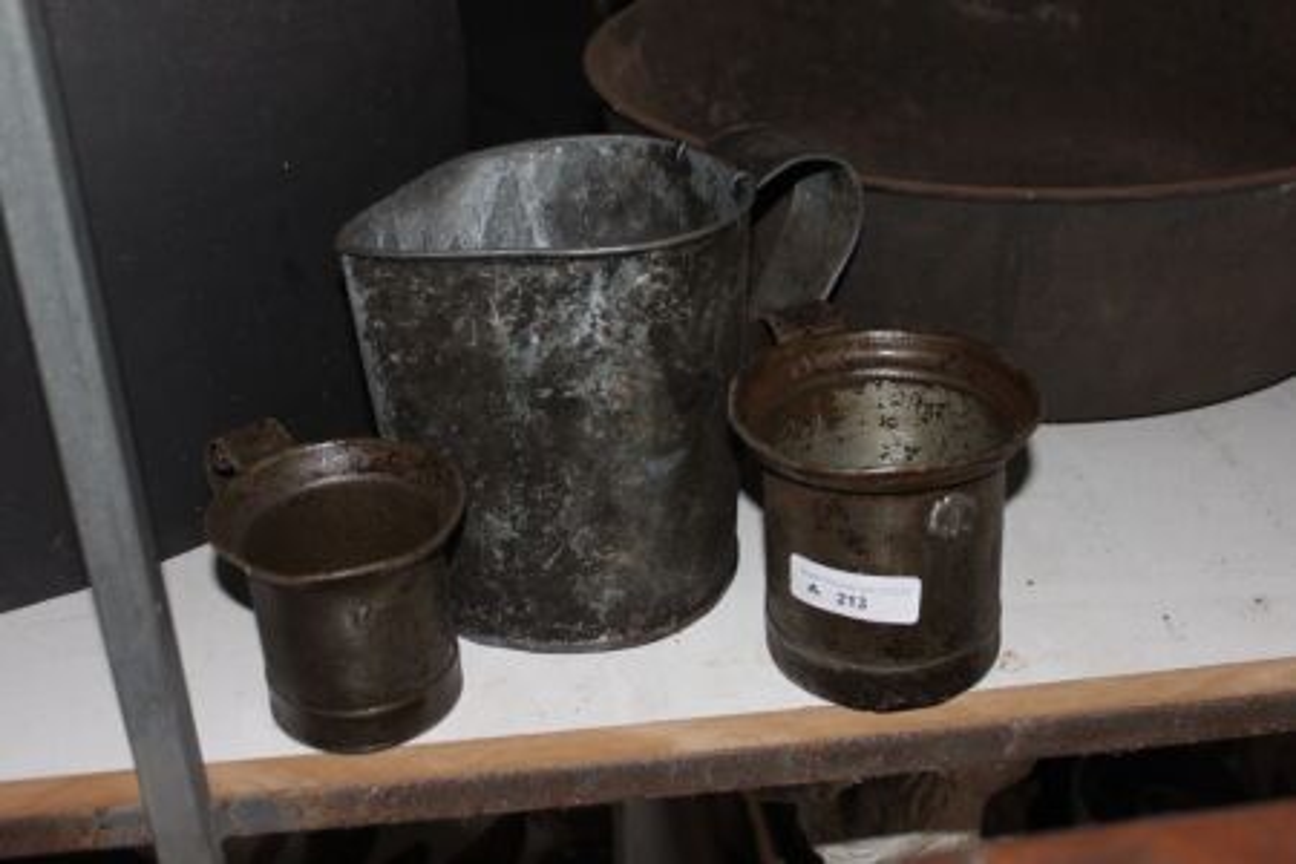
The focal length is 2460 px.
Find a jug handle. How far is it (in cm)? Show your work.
Pixel: (804, 220)
Endpoints: (773, 131), (819, 298)
Size in the image = √((819 - 773)² + (298 - 131)²) = 173 px
Real size ≈ 6.1 cm
Distance from the camera = focal length · real size / size in the image = 2460 · 6.1 / 173 = 86.7 cm
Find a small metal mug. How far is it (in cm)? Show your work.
Pixel: (882, 505)
Endpoints: (874, 332), (891, 709)
Size in the image = √((891 - 874)² + (709 - 332)²) = 377 px
Real size ≈ 12.1 cm
Distance from the camera = focal length · real size / size in the image = 2460 · 12.1 / 377 = 79.0 cm
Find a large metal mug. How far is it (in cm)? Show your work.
Pixel: (586, 361)
Endpoints: (522, 643), (637, 142)
Size in the image = √((637 - 522)² + (643 - 142)²) = 514 px
Real size ≈ 16.7 cm
Distance from the camera = focal length · real size / size in the image = 2460 · 16.7 / 514 = 79.9 cm
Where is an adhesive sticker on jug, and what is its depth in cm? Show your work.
Pixel: (856, 594)
Endpoints: (793, 580), (920, 606)
Size in the image = √((920 - 793)² + (606 - 580)²) = 130 px
Real size ≈ 4.1 cm
Distance from the camera = focal length · real size / size in the image = 2460 · 4.1 / 130 = 77.6 cm
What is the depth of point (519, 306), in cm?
75.9
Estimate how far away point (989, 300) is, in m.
0.866
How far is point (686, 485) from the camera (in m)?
0.813
